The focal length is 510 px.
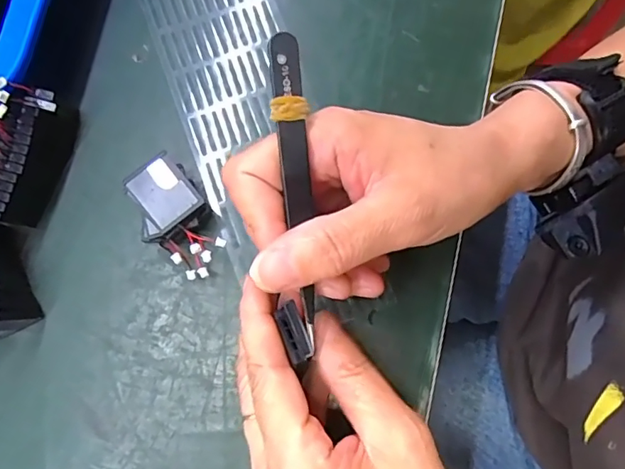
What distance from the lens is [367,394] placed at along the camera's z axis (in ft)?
0.661

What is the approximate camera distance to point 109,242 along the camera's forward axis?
0.861ft

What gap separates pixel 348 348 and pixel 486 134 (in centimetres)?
10.7

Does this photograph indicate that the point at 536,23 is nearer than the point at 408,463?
No

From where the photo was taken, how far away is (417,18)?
28.5 centimetres

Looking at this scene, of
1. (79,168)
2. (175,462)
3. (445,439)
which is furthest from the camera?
(445,439)

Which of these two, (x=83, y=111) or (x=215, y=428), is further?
(x=83, y=111)

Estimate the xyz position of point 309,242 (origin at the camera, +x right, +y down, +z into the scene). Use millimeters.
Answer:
(-1, 3, 179)

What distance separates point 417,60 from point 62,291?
225 millimetres

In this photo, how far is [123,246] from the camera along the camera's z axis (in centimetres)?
26.2

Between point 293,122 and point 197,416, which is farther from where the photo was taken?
point 197,416

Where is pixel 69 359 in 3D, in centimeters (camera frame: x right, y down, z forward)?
(-11.9, 6.1, 24.9)

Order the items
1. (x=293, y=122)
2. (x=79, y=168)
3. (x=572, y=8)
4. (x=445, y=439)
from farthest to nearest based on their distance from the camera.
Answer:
(x=572, y=8) > (x=445, y=439) > (x=79, y=168) > (x=293, y=122)

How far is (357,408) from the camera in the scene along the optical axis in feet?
0.662

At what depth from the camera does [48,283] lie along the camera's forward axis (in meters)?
0.258

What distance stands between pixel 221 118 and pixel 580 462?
0.911 ft

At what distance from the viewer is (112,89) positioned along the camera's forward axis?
275 mm

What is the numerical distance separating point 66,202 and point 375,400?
7.32 inches

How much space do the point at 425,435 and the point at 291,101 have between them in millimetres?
138

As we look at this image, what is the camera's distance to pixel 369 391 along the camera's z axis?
20.2 centimetres

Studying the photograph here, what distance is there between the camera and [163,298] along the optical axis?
0.256m

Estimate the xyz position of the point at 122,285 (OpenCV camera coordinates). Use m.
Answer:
(-0.097, 0.026, 0.258)

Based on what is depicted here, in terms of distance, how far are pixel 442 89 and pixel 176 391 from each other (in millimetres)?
210
